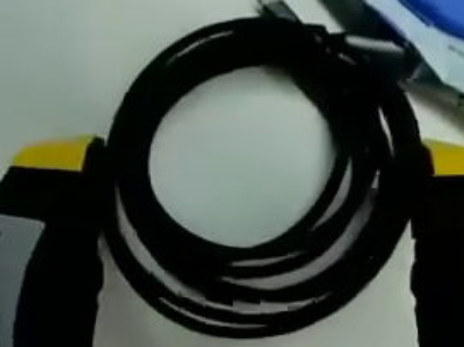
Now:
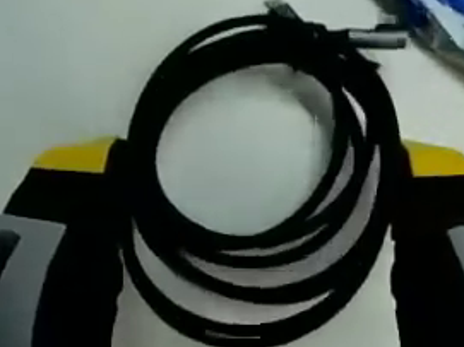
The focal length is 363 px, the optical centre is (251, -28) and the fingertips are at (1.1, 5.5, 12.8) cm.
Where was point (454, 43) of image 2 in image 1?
[437, 77]
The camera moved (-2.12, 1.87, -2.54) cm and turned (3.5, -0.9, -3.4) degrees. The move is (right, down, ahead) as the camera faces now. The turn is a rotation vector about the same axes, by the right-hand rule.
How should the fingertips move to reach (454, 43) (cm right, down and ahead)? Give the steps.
Same point in image 1: (437, 77)
Lens distortion: large, but it mostly cancels out here
Corrected for the turn = (437, 77) rotated by (-3.5, 0.9, 3.4) degrees = (441, 114)
Shift in y = 114 - 43 = 71 px
Pixels from centre = 114 - (-28) = 142 px
Depth = (focal length × move down - pixels from centre × move ahead) / shift = (363 × 1.87 - 142 × (-2.54)) / 71 = (678.81 - (-360.68)) / 71 = 1039.49 / 71 = 14.6 cm
Right of the camera ≈ 9.4 cm
Down from the camera ≈ 3.3 cm
From the fingertips = (right, down, depth) - fingertips = (9.4, 3.3, 14.6) - (1.1, 5.5, 12.8) = (8.3, -2.2, 1.8) cm
Would closing now pinch that exact spot? no
